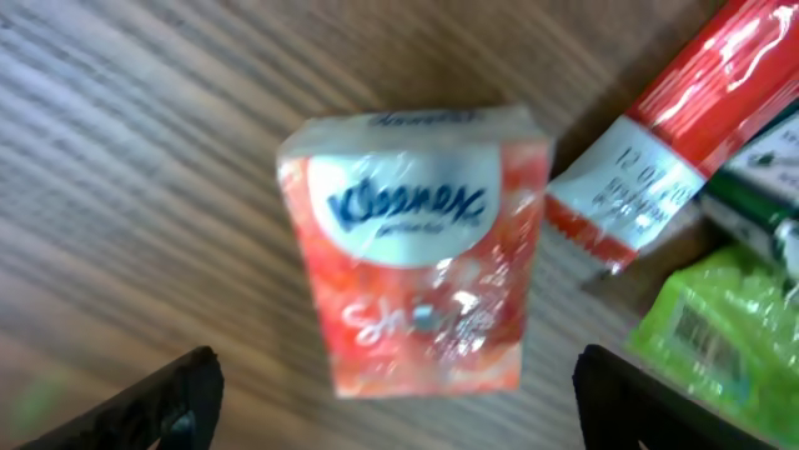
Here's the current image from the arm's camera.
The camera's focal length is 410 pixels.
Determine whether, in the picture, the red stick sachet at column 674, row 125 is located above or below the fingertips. above
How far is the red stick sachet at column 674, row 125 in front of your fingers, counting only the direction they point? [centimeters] 2.1
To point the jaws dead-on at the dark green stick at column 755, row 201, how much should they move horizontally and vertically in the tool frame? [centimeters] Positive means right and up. (+8.3, +3.7)
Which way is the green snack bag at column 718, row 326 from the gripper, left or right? right
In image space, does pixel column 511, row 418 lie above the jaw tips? no
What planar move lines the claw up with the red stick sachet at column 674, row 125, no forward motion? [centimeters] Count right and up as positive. (+6.3, +5.3)
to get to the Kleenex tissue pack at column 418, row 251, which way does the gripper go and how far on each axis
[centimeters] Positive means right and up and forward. (+0.5, +3.0, +0.3)
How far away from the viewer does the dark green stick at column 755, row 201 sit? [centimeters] 9.2
